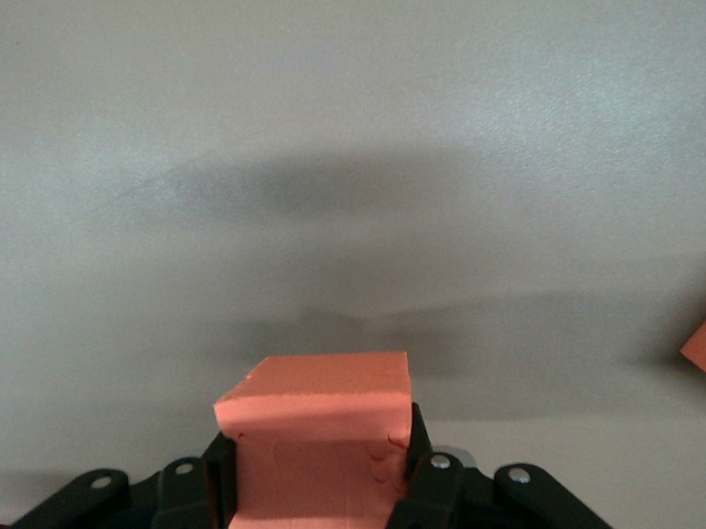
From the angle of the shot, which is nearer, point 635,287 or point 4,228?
point 635,287

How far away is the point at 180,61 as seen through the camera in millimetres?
218

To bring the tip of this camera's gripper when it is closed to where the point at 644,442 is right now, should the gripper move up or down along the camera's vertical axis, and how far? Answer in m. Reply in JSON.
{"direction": "down", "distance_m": 0.031}

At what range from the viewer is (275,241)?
0.759ft

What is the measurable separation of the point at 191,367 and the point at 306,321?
0.083 metres

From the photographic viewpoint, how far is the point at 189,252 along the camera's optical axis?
0.799ft

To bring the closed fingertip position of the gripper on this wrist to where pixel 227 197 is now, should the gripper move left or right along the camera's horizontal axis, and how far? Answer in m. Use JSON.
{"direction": "left", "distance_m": 0.058}

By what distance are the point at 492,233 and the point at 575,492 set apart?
153mm

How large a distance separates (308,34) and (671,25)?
0.509 feet

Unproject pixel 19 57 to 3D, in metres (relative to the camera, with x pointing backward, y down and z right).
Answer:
(-0.236, -0.116, -0.187)

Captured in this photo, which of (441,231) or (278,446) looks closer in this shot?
(278,446)

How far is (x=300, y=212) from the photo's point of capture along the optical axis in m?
0.224

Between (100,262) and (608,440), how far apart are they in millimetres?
304

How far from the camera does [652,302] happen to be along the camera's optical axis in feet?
0.658

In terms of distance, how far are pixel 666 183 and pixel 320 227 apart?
0.530 feet

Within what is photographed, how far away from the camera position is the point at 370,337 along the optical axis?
9.20 inches

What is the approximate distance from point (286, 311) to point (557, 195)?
151mm

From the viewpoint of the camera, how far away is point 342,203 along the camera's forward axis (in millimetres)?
219

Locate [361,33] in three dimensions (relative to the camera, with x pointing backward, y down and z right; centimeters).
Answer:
(-19.8, -10.9, 0.3)

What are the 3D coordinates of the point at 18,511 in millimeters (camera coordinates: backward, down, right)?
(-326, 188, -258)

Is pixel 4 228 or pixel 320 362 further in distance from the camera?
pixel 4 228

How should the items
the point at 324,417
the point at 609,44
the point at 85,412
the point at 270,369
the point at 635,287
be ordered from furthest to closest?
the point at 85,412
the point at 635,287
the point at 609,44
the point at 270,369
the point at 324,417

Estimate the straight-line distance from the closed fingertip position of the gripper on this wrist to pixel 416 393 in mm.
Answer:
86

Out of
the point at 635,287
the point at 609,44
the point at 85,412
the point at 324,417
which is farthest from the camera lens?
the point at 85,412

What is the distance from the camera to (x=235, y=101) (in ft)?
0.713

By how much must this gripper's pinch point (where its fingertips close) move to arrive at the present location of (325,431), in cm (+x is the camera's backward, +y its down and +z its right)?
(3.5, -1.0, 0.2)

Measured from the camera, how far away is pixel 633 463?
0.222 m
